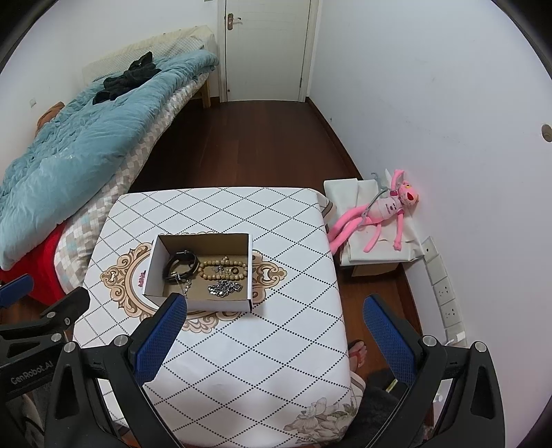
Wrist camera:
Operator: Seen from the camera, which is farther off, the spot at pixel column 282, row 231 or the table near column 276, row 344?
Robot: the spot at pixel column 282, row 231
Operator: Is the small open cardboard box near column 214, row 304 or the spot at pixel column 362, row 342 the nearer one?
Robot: the small open cardboard box near column 214, row 304
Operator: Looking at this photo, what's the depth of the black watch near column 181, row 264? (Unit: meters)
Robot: 0.393 m
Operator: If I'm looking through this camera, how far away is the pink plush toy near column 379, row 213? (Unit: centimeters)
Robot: 78.0 cm
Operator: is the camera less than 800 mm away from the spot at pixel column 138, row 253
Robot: yes
